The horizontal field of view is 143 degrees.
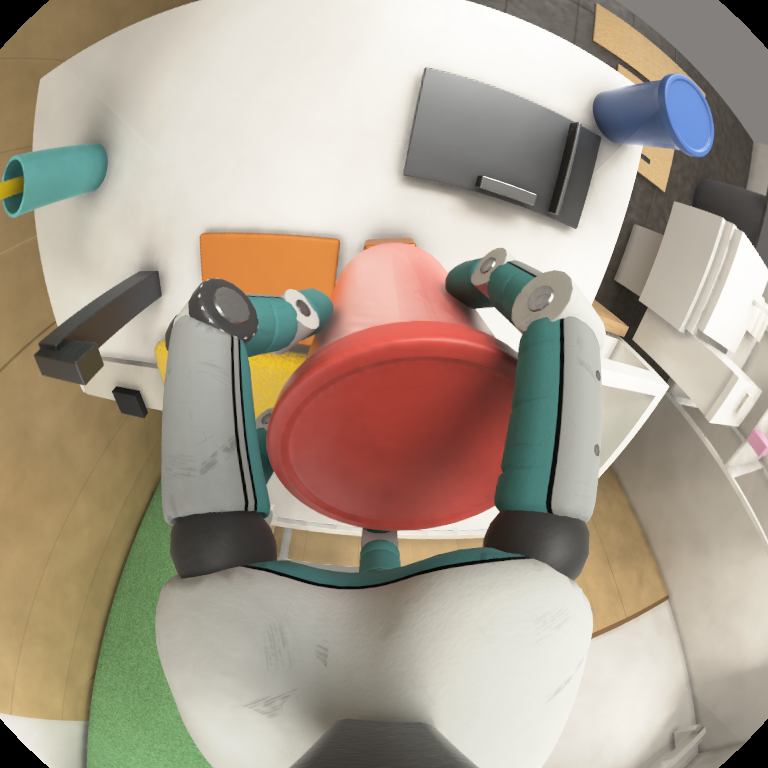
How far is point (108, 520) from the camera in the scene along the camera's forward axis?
0.74 meters

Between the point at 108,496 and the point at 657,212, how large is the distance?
8.633 feet

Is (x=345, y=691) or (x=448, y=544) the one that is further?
(x=448, y=544)

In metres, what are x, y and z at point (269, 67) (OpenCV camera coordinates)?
(-0.112, -0.308, 0.169)

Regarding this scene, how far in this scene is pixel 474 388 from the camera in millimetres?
78

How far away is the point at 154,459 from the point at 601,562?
8.105ft

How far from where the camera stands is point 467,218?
10.92 inches

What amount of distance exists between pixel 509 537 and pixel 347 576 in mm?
27

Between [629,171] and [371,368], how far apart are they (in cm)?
41.3

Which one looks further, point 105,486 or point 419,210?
point 105,486

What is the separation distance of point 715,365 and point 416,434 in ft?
3.79

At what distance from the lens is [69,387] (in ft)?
1.90

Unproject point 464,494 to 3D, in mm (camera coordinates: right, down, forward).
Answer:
(31, 42, 109)

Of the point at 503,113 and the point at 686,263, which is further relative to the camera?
the point at 686,263

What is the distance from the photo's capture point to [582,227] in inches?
10.70

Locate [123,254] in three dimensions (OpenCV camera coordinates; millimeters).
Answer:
(-339, -168, 272)

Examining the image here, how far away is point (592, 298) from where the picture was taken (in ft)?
1.07

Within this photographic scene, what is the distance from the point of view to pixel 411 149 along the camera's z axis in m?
0.23

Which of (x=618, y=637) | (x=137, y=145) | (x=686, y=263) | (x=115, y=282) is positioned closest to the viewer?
(x=137, y=145)

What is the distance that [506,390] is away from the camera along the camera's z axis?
0.08 m

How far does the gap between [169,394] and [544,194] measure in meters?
0.35

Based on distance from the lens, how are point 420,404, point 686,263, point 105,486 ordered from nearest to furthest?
point 420,404
point 686,263
point 105,486

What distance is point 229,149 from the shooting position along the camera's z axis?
0.22m
